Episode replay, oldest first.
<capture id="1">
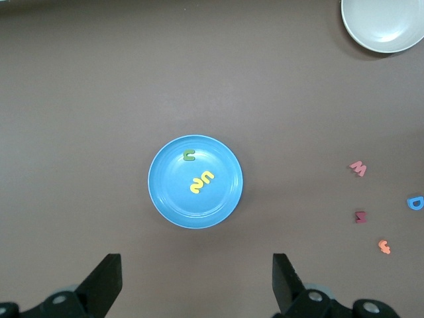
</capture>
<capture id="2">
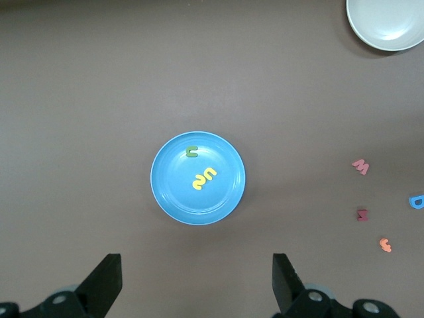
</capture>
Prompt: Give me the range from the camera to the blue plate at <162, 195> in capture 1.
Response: It's about 54.8 centimeters away.

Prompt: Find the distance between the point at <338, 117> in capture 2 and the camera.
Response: The depth is 55.4 centimeters.

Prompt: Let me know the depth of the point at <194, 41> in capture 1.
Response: It's roughly 54.1 centimeters from the lens.

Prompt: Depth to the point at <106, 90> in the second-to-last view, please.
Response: About 54.4 centimeters.

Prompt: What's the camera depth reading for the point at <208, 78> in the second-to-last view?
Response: Looks like 54.6 centimeters.

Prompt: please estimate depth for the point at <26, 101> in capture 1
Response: Roughly 54.4 centimeters.

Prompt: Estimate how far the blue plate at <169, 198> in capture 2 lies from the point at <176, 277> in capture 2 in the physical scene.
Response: It's about 18.3 centimeters.

